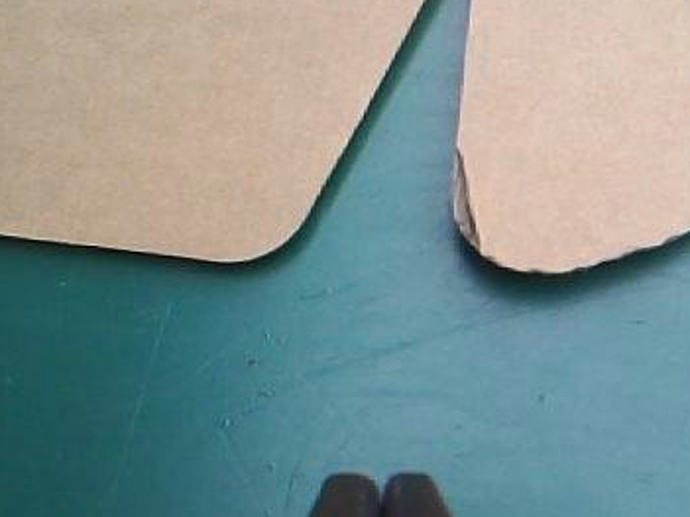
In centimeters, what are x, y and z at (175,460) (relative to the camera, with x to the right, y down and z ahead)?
(-3.7, 4.4, 21.2)

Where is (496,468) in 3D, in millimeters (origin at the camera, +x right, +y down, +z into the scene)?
(32, 44, 200)

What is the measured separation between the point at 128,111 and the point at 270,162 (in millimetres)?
38

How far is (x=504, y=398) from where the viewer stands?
0.671 ft

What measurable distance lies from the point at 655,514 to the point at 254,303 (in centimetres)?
9.6

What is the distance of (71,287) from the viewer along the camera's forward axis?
228 mm

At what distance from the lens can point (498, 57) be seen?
226mm

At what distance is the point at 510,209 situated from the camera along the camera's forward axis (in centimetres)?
21.5

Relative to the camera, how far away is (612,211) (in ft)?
0.694

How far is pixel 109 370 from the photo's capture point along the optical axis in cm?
22.0

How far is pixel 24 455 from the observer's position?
0.217 m

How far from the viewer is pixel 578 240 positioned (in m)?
0.210

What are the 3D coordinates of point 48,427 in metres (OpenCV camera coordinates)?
(-0.066, 0.038, 0.218)

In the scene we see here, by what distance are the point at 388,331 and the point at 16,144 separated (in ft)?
0.334

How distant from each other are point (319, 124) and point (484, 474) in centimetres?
8.8

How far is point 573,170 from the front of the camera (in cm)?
21.5

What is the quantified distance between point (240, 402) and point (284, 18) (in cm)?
9.3

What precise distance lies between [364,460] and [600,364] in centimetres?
5.4
